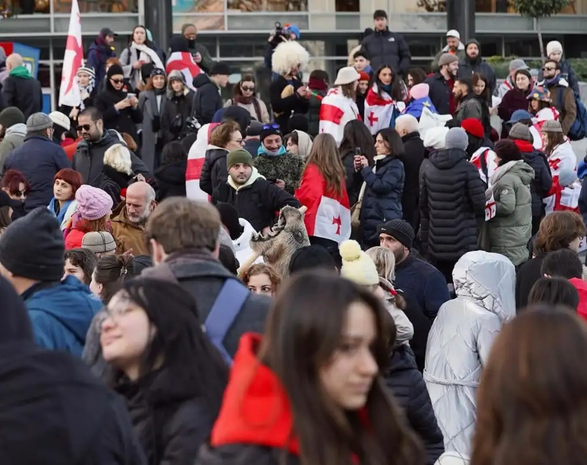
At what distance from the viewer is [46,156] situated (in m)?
11.5

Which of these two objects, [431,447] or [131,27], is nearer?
[431,447]

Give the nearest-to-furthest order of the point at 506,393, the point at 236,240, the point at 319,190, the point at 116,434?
1. the point at 506,393
2. the point at 116,434
3. the point at 236,240
4. the point at 319,190

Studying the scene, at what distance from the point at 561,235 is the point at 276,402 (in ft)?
18.2

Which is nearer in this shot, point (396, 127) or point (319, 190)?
point (319, 190)

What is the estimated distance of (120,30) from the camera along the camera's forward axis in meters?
29.4

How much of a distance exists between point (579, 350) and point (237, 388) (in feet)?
2.53

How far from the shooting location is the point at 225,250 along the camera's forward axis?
661 cm

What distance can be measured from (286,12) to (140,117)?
633 inches

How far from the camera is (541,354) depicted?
2791 millimetres

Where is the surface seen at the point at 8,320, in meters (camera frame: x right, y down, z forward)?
(-0.79, 0.25, 3.49)

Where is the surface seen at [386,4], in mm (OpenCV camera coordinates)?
(2266, -5566, 30734)

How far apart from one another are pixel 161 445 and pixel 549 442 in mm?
1284

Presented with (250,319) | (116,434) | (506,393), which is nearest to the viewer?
(506,393)

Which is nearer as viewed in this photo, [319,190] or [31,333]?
[31,333]

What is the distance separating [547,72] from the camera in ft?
53.6

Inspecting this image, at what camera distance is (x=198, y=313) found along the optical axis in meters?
3.88

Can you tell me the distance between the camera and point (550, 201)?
12766mm

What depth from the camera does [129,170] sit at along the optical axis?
10.9 meters

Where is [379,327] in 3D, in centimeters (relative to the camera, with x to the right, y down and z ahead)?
(20, 23, 299)

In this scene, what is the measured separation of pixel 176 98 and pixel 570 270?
8746mm

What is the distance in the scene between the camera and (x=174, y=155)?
1182 cm

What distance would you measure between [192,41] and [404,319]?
1267 centimetres
